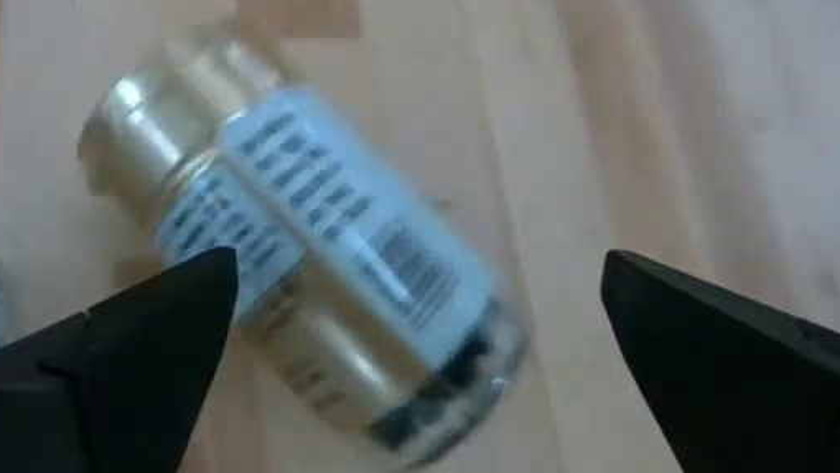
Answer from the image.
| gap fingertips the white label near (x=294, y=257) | 0.029 metres |
